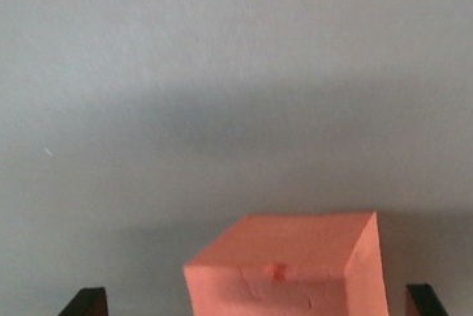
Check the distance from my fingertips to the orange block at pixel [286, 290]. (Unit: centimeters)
Distance is 0.9 centimeters.
